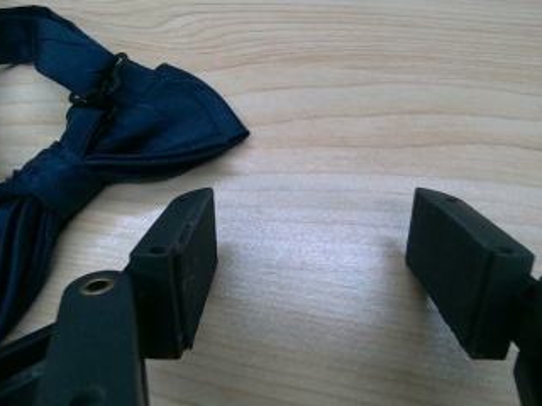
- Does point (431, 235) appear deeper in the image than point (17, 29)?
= nope
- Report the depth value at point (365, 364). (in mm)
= 94
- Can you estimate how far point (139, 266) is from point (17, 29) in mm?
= 131
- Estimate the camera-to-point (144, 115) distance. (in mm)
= 119
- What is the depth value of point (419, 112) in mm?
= 135
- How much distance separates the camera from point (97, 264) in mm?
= 108
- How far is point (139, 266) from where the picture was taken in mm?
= 66
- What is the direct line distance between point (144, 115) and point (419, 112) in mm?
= 97
